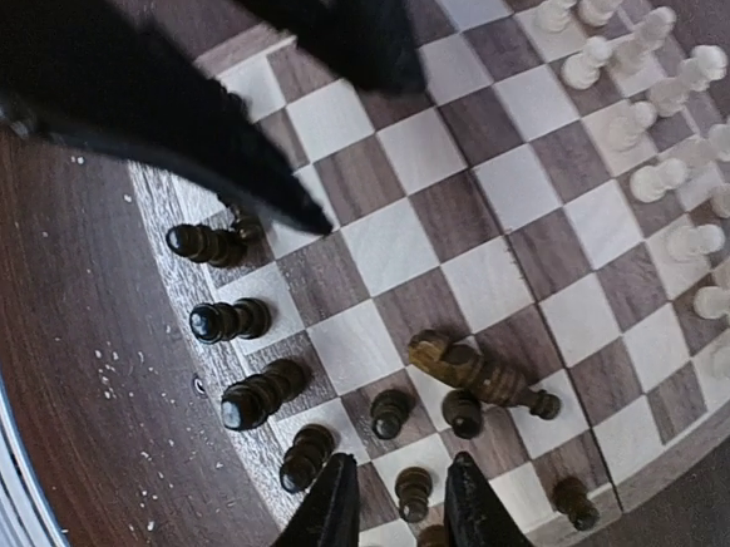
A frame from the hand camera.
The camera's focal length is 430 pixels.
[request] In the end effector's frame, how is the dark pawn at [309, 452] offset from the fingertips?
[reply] Left: 32 mm; down: 35 mm; forward: 32 mm
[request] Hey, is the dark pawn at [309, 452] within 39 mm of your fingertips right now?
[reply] No
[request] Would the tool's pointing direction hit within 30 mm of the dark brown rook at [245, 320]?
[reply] No
